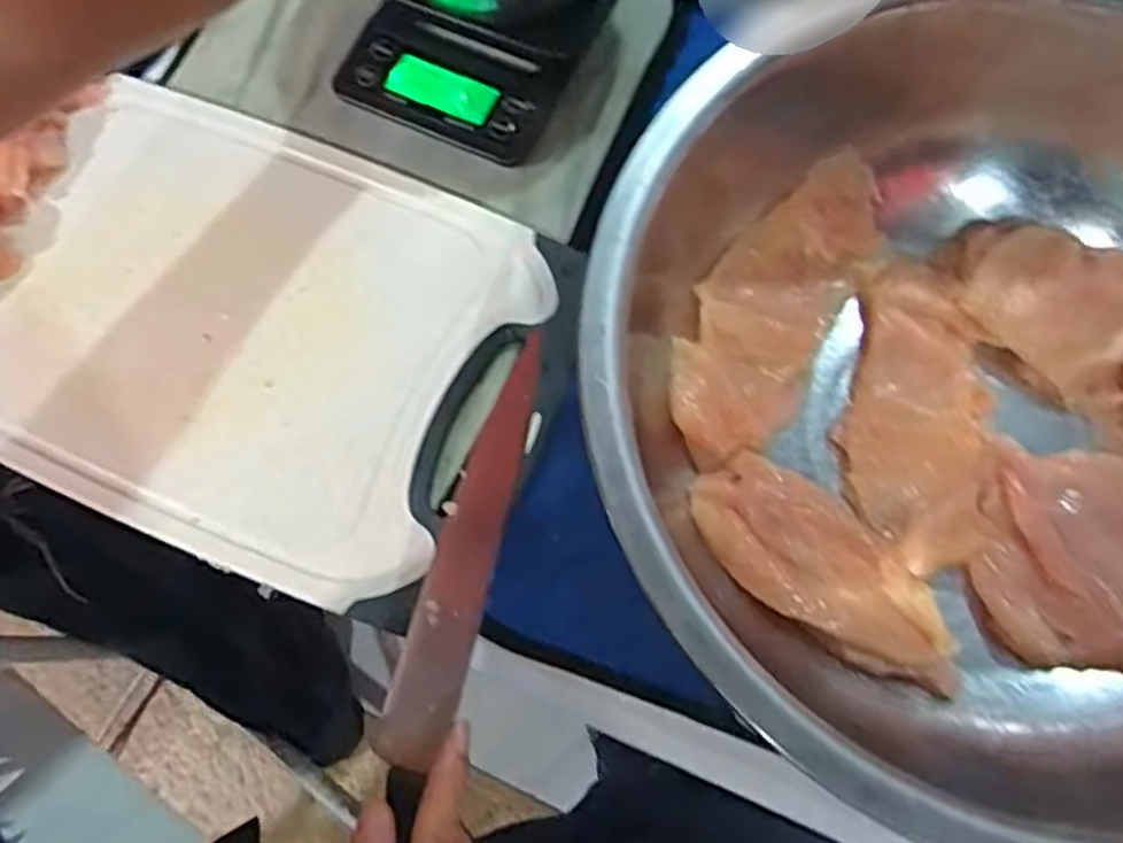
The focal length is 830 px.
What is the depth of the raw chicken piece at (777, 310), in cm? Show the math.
Opposite edges: (853, 150), (693, 460)
Real size: about 18.0 cm
Size in pixels = sqrt((853 - 693)^2 + (460 - 150)^2) = 349 px
Depth = focal length * real size / size in pixels = 830 * 18.0 / 349 = 42.8 cm
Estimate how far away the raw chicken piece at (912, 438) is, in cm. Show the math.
Opposite edges: (924, 262), (912, 573)
Real size: about 15.7 cm
Size in pixels = sqrt((924 - 912)^2 + (573 - 262)^2) = 311 px
Depth = focal length * real size / size in pixels = 830 * 15.7 / 311 = 41.9 cm
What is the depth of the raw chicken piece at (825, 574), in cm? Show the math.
Opposite edges: (690, 487), (956, 676)
Real size: about 15.6 cm
Size in pixels = sqrt((956 - 690)^2 + (676 - 487)^2) = 326 px
Depth = focal length * real size / size in pixels = 830 * 15.6 / 326 = 39.7 cm
